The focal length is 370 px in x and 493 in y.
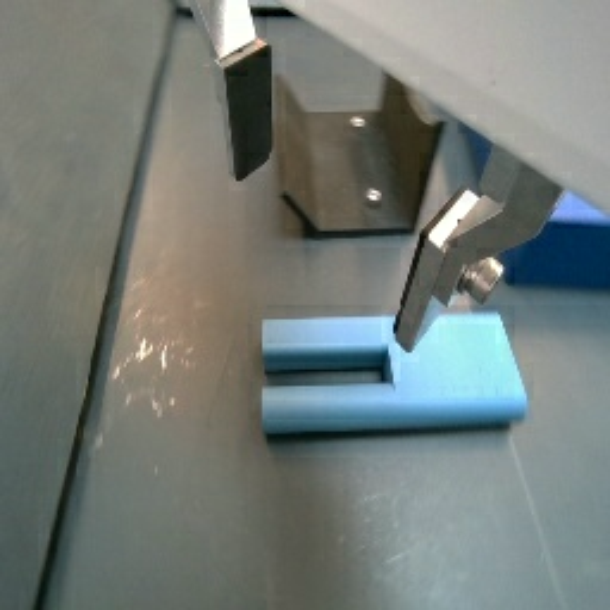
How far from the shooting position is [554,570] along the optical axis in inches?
7.38

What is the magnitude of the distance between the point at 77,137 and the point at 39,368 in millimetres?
143

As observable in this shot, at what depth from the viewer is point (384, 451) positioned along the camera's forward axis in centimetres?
21.4

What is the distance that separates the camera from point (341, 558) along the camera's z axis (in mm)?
188

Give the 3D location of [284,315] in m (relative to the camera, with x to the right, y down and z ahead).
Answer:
(-0.009, 0.004, 0.255)

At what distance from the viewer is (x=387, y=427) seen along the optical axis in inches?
8.30

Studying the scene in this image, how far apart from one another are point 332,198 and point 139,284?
0.154 m

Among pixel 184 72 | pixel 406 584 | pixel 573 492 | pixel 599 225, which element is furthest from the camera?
pixel 184 72

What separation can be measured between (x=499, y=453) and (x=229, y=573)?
6.20 inches

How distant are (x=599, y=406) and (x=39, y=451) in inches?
12.68

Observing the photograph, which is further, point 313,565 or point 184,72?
point 184,72

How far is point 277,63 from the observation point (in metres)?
0.407

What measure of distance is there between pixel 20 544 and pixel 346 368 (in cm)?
18.0

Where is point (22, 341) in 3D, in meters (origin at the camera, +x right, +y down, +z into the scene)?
(-0.150, 0.014, 0.201)

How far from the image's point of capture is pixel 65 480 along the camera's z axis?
203 millimetres

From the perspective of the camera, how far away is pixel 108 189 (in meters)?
0.279

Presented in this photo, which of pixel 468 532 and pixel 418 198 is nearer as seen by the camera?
pixel 468 532

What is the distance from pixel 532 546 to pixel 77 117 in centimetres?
36.5

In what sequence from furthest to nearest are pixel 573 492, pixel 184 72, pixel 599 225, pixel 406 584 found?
1. pixel 184 72
2. pixel 599 225
3. pixel 573 492
4. pixel 406 584

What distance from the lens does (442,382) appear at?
0.696 feet

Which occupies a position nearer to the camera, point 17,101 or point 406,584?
point 406,584

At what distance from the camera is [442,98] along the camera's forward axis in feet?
0.224

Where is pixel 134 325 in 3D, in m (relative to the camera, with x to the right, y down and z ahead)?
(-0.110, 0.009, 0.249)
